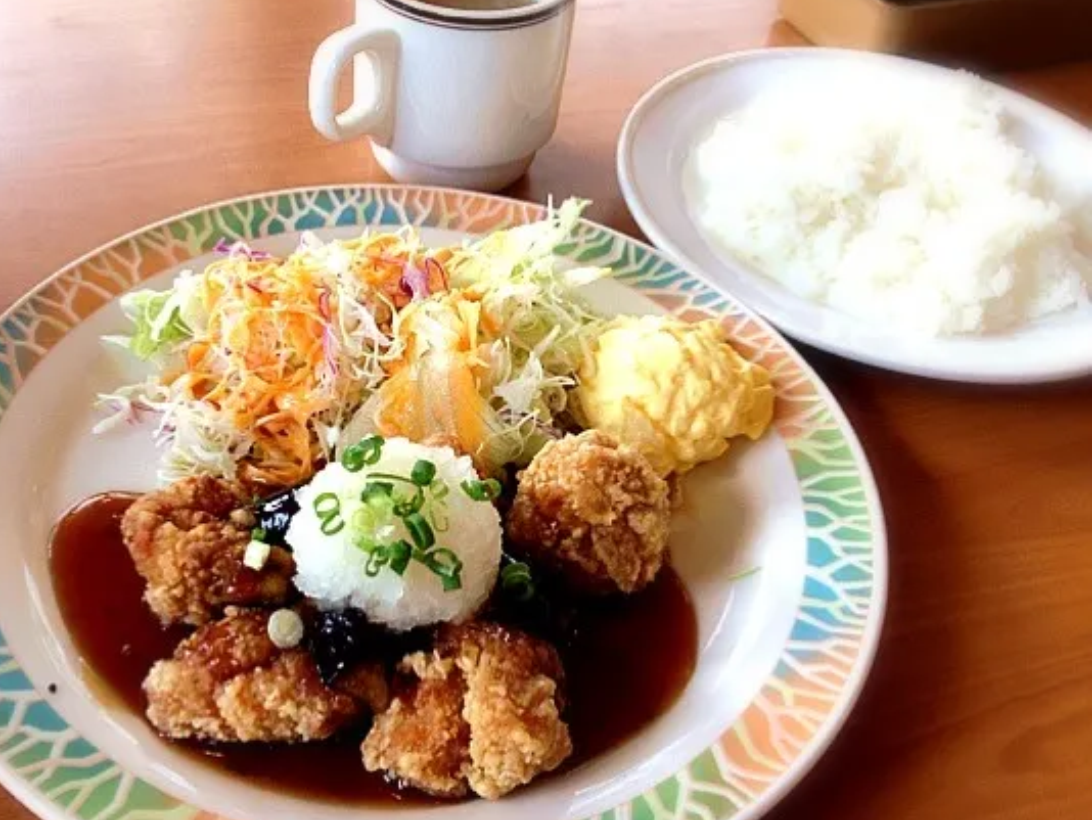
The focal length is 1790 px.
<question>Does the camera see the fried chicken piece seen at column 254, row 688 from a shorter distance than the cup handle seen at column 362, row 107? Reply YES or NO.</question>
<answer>YES</answer>
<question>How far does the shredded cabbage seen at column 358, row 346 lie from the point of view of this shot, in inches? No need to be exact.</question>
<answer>around 22 inches</answer>
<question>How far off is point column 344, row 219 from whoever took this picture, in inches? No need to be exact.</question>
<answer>around 24 inches</answer>
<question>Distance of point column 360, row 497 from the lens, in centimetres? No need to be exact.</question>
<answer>around 49 centimetres</answer>
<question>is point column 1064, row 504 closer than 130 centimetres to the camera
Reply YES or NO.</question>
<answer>YES</answer>
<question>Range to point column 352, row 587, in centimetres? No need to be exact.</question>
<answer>around 48 centimetres</answer>
